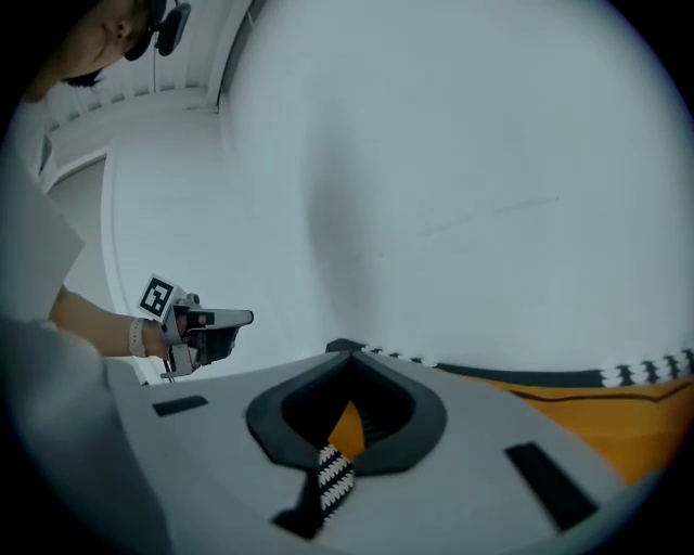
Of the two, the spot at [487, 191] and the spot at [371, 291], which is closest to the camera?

the spot at [487, 191]

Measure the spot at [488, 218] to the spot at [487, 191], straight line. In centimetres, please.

4.2 centimeters

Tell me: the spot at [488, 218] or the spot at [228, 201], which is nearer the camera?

the spot at [488, 218]

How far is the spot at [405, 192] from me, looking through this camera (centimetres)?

29.0 centimeters

